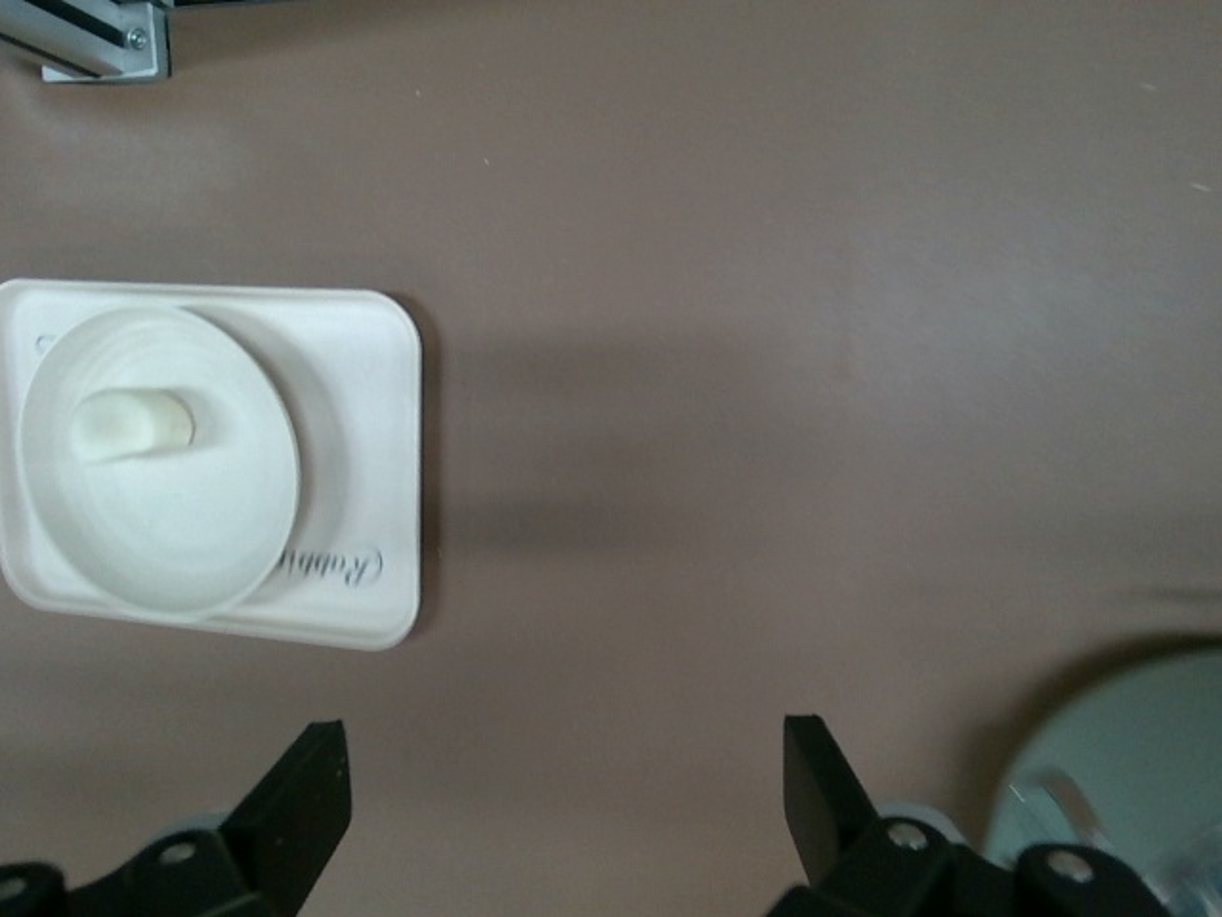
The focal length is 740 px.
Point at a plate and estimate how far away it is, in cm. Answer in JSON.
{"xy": [212, 535], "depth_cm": 48.6}
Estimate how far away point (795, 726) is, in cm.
14.1
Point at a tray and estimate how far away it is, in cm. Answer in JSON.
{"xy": [363, 478], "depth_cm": 46.0}
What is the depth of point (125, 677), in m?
0.519
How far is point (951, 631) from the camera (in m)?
0.412
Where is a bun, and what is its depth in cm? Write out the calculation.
Location: (132, 426)
Edges: (124, 389), (137, 455)
Apparent size = √((137 − 124)² + (455 − 389)²) = 67 px
Physical size ≈ 4.0 cm
Distance from the camera = focal length × physical size / apparent size = 740 × 4.0 / 67 = 44.2 cm
